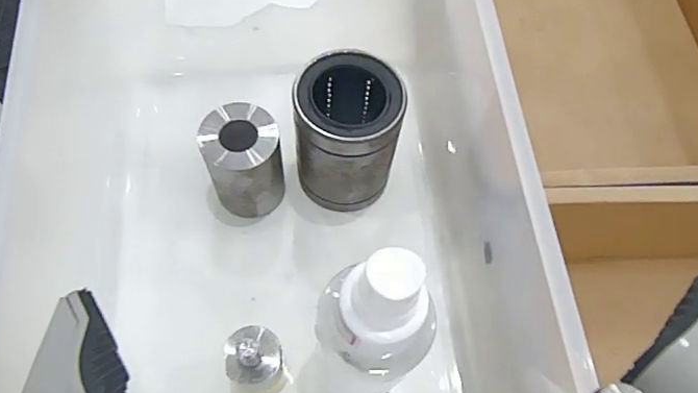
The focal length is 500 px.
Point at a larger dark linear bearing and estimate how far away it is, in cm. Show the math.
Pixel: (350, 101)
Edge pixels: (350, 51), (350, 211)
Apparent size = 211 - 51 = 160 px
Real size ≈ 8.0 cm
Depth = focal length · real size / apparent size = 500 · 8.0 / 160 = 25.0 cm
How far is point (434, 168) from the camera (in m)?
0.287
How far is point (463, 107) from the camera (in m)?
0.242
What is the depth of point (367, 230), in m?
0.277
